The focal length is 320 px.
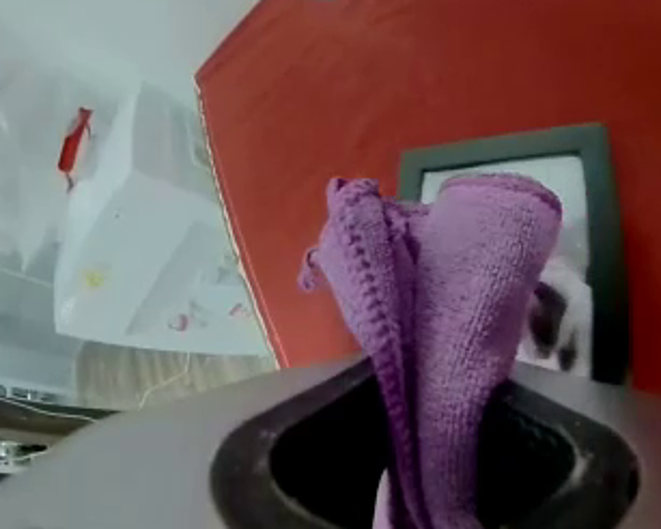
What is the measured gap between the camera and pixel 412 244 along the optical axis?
0.091 metres

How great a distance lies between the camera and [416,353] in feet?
0.270

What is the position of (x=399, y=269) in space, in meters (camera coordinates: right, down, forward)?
(0.018, 0.002, 0.088)

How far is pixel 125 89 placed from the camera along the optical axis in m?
0.505

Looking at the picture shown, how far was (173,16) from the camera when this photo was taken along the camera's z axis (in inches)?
17.61

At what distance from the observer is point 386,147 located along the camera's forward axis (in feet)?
0.668

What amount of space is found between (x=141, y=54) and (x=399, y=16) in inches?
18.97

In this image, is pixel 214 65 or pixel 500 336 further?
pixel 214 65

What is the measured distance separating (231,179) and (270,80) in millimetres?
126

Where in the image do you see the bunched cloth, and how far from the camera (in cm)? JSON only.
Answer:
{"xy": [448, 293], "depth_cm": 8.0}

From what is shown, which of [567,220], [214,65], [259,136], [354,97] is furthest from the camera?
[214,65]

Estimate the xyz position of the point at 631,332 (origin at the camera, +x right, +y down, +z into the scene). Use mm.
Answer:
(115, 34, 96)

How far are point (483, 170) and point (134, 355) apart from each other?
9.297 feet

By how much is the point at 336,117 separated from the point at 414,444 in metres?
0.235

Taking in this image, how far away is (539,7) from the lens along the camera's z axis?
143 mm

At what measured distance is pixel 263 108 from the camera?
329mm

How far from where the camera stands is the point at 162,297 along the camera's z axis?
18.17 inches
